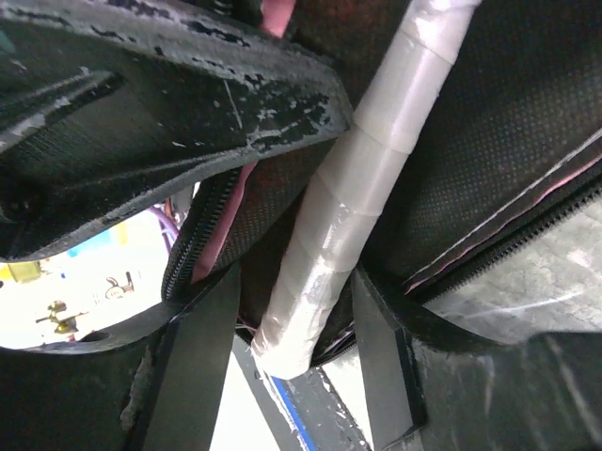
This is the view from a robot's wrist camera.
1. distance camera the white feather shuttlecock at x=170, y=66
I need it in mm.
White feather shuttlecock not found.
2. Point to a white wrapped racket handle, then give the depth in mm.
x=342, y=226, 115 millimetres
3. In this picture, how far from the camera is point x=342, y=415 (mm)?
192 millimetres.
